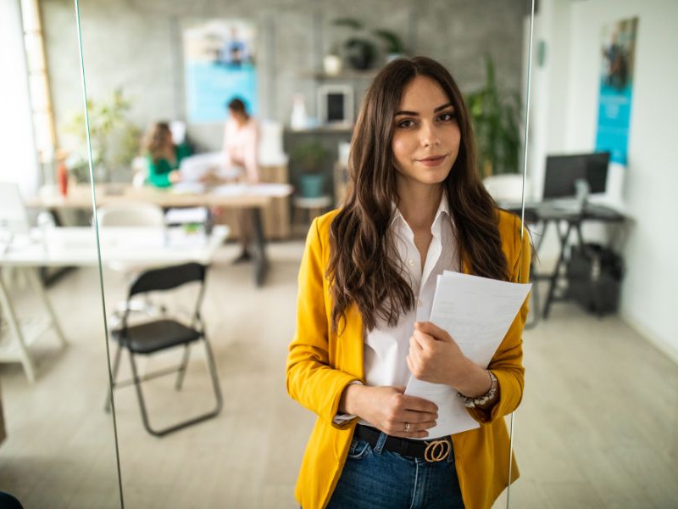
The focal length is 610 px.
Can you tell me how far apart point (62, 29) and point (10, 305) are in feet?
4.39

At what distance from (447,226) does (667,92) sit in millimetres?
1514

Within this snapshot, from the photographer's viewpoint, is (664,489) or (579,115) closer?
(664,489)

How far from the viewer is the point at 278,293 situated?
407cm

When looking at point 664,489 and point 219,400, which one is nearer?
point 664,489

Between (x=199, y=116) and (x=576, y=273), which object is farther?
(x=199, y=116)

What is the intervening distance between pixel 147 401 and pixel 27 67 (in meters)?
1.75

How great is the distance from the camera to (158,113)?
6.03 metres

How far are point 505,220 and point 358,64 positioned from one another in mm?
5343

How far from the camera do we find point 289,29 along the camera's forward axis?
18.2ft

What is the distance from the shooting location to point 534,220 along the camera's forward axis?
2.84 meters

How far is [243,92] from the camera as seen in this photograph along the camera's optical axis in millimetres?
6247

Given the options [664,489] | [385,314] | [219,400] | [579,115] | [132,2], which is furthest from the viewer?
[579,115]

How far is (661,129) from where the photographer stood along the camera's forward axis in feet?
8.62

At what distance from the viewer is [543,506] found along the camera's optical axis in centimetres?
166

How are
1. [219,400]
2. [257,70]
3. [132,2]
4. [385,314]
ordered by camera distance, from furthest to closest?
[257,70]
[219,400]
[132,2]
[385,314]

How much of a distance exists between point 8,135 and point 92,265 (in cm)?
109

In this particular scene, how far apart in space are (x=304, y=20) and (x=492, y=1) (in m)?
3.64

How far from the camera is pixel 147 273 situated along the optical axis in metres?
2.80

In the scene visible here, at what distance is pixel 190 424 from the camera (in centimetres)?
283

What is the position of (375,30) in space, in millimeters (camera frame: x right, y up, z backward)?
(238, 1448, -3978)

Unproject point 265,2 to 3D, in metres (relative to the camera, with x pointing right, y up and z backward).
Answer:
(-0.57, 1.94, -4.71)

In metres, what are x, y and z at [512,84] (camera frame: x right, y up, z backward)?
(0.68, 0.67, -2.43)
